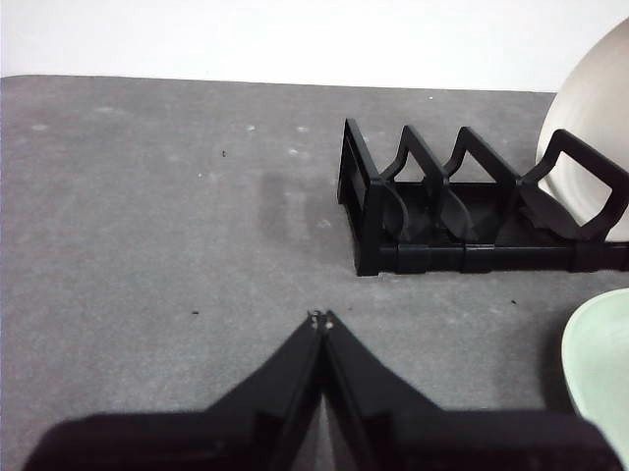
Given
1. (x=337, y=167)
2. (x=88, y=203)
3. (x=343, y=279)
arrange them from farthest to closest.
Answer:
(x=337, y=167)
(x=88, y=203)
(x=343, y=279)

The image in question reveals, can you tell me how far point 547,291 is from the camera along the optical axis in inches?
12.92

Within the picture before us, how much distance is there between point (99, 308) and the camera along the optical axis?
0.284m

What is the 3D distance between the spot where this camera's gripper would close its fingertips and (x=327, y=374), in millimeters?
25

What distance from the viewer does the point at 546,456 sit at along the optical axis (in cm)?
5.2

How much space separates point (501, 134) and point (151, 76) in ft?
1.713

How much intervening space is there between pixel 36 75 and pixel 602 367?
778mm

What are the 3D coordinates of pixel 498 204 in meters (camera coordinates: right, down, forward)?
(0.129, -0.023, 0.326)

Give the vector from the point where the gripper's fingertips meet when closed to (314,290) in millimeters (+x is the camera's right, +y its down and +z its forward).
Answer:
(-5, 12, 179)

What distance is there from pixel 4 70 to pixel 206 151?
0.424 meters

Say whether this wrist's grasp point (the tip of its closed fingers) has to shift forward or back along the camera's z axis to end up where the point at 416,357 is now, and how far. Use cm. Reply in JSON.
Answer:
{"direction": "forward", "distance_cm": 13.6}

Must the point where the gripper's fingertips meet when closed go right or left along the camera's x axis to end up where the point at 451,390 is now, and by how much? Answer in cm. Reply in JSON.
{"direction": "right", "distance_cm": 7.3}

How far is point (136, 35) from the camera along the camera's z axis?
65.9 centimetres

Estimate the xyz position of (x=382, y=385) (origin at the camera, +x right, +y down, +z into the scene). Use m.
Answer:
(0.012, 0.029, 0.087)

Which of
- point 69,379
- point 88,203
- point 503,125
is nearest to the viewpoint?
point 69,379

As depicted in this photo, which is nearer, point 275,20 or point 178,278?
point 178,278

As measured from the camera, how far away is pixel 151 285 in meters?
0.305

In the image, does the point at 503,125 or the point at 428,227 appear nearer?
the point at 428,227

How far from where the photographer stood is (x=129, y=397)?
0.234 m

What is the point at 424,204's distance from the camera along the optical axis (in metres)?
0.398

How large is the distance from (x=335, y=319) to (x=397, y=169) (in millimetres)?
294

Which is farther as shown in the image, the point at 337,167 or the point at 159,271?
the point at 337,167

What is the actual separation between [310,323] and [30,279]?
0.868 ft

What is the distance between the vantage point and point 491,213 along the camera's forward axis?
33.5 cm

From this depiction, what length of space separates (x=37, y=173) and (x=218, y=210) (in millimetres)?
182

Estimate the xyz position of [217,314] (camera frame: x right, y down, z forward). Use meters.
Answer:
(-0.067, 0.051, 0.287)

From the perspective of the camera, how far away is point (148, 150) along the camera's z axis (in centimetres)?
47.6
